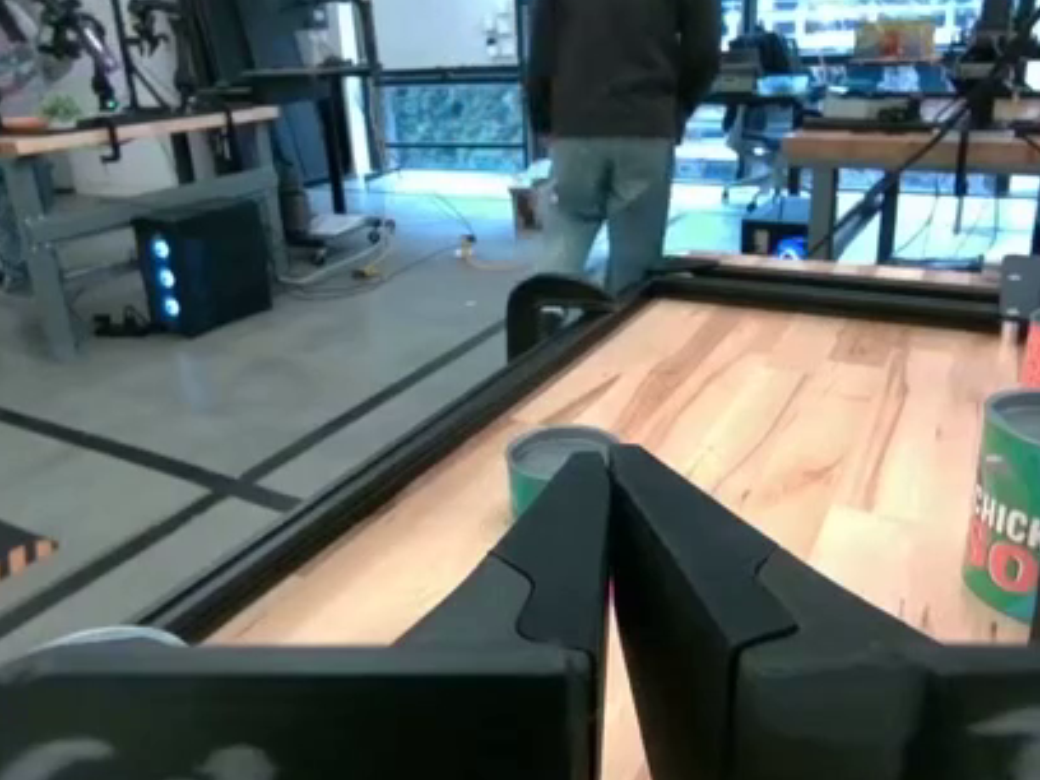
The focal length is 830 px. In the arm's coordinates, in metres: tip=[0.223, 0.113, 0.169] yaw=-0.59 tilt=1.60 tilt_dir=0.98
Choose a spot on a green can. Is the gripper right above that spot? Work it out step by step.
Green can: at (1023, 416)
Spot straight below the gripper: below the image
Error right in the image: about 0.208 m
Error up in the image: about 0.241 m
Image right, in the arm's axes = (cos(yaw), sin(yaw)) = (cos(-0.59), sin(-0.59)) = (0.831, -0.556)
Image up, in the arm's axes = (-sin(yaw), cos(yaw)) = (0.556, 0.831)
Move = error right * image right + error up * image up = 0.208 * (0.831, -0.556) + 0.241 * (0.556, 0.831) = (0.307, 0.085) m
Target = tip + move = (0.223, 0.113) + (0.307, 0.085) = (0.530, 0.198) m
Distance to move = sqrt(0.307^2 + 0.085^2) = 0.319 m
Lined up (within 0.02 m)? 0.319 >= 0.02, so no
